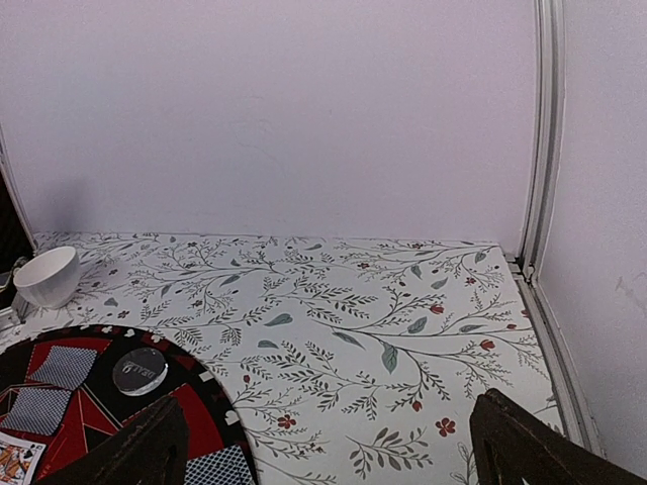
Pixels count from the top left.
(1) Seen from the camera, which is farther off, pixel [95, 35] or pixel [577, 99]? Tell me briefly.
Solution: Pixel [95, 35] is further.
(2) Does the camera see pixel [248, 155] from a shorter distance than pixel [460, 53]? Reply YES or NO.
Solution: NO.
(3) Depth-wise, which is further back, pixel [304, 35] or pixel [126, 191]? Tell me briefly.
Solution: The more distant is pixel [126, 191].
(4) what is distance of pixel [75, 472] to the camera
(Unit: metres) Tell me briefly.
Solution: 0.048 m, roughly.
